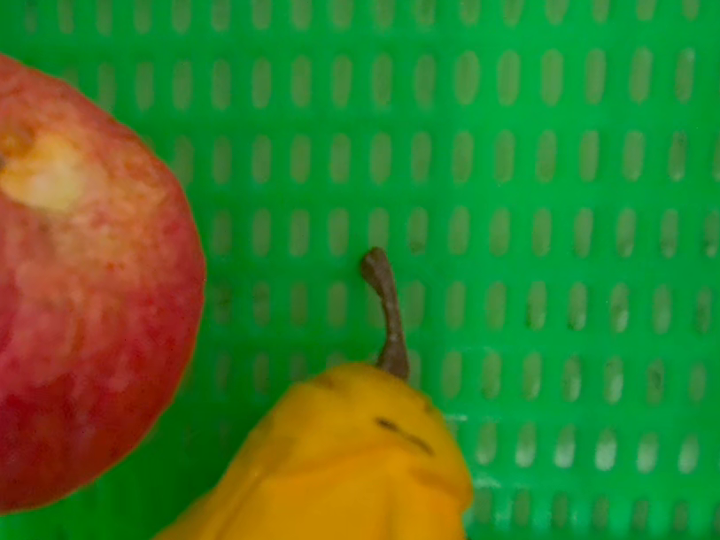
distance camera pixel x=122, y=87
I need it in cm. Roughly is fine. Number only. 9
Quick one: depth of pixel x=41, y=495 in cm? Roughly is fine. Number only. 6
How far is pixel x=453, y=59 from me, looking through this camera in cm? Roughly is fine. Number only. 10
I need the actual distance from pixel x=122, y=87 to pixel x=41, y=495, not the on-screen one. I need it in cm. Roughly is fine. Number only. 6
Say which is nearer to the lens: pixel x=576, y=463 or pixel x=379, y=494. pixel x=379, y=494
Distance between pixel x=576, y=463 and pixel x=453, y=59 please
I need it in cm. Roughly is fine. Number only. 7
